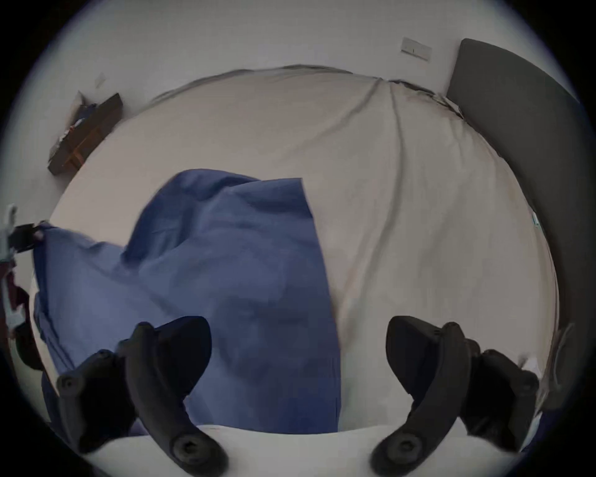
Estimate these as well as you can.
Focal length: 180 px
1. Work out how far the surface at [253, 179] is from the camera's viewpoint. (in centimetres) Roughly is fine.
18 cm, roughly.
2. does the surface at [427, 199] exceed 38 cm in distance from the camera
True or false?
False.
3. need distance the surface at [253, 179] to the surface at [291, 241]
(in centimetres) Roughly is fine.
Around 9 cm, point to point.
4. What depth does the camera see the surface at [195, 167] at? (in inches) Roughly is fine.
It's 8 in away.
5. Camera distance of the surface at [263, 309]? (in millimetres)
It's 121 mm away.
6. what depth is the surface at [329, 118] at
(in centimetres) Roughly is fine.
About 26 cm.
